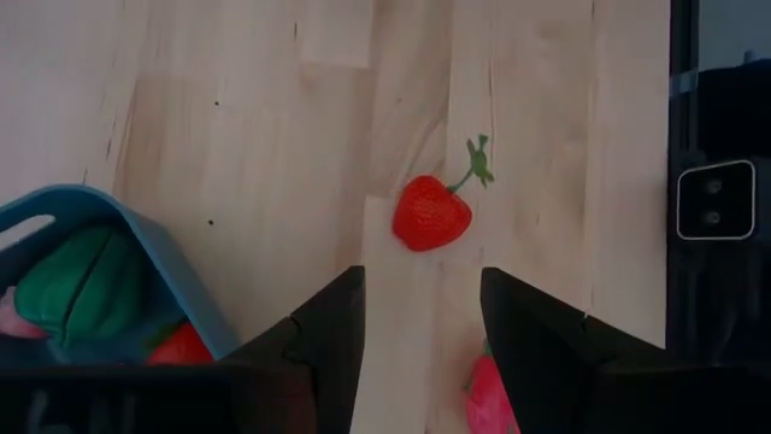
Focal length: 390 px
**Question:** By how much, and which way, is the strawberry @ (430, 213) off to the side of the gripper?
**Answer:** right by 1.2 cm

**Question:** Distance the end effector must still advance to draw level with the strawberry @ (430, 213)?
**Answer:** 9.9 cm

